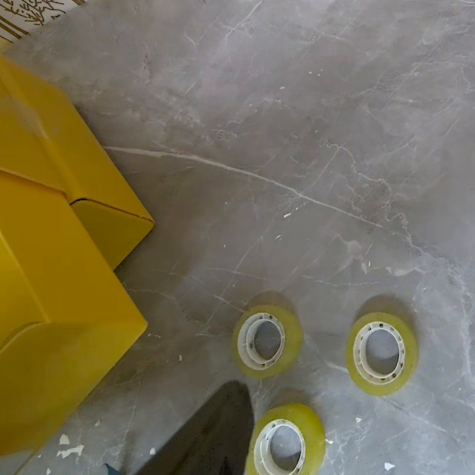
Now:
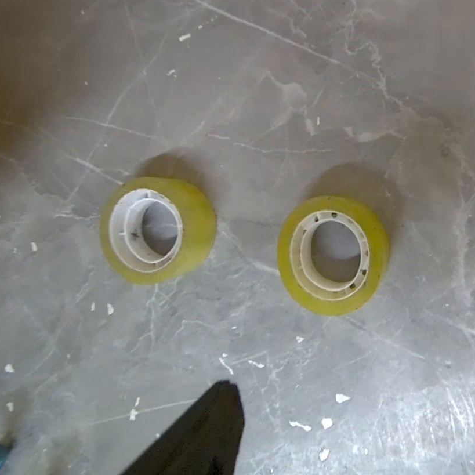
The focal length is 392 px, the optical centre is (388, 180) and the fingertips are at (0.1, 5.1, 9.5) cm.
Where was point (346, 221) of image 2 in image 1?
[389, 329]
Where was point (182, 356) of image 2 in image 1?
[276, 436]
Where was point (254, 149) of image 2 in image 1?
[328, 284]
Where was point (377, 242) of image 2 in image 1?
[410, 343]
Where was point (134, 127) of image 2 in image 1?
[253, 272]
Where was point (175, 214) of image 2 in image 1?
[279, 329]
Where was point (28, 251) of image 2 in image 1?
[176, 361]
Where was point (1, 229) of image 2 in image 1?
[160, 346]
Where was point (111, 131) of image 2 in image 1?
[238, 276]
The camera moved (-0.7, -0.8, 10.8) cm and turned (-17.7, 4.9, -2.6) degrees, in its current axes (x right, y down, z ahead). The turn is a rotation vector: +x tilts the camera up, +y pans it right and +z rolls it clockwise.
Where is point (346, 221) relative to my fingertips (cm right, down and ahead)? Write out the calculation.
Match in image 1: (389, 329)
Lens distortion: small, but non-square pixels can throw off triangulation
Depth ≈ 16.9 cm
Right of the camera ≈ -1.8 cm
Down from the camera ≈ 1.6 cm
From the fingertips = (right, down, depth) - fingertips = (-1.8, 1.6, 16.9) - (0.1, 5.1, 9.5) = (-1.9, -3.5, 7.4) cm
Would closing now pinch that exact spot? no
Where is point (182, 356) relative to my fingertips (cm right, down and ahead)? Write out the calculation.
Match in image 1: (276, 436)
Lens distortion: small, but non-square pixels can throw off triangulation
Depth ≈ 19.0 cm
Right of the camera ≈ -10.0 cm
Down from the camera ≈ 8.0 cm
From the fingertips = (right, down, depth) - fingertips = (-10.0, 8.0, 19.0) - (0.1, 5.1, 9.5) = (-10.1, 2.9, 9.5) cm
Would closing now pinch that exact spot? no
